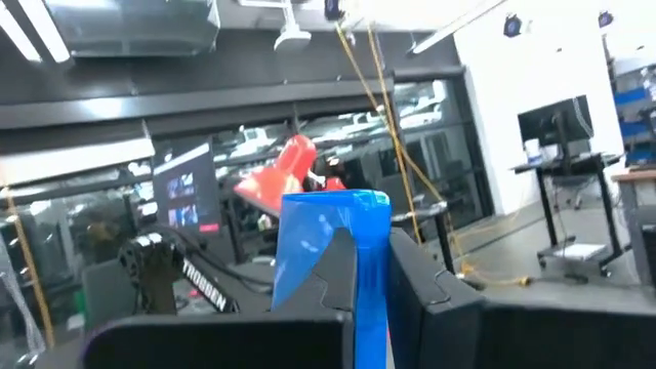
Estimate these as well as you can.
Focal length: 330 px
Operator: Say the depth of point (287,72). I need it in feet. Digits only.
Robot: 13.0
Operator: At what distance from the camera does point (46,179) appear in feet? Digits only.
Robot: 9.6
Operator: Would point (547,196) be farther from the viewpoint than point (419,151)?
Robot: No.
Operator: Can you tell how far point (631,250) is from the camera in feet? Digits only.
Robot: 8.7
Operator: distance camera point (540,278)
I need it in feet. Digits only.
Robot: 9.4
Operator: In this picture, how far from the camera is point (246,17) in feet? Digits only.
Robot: 11.8
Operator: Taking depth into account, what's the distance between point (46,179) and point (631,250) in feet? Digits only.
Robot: 16.5
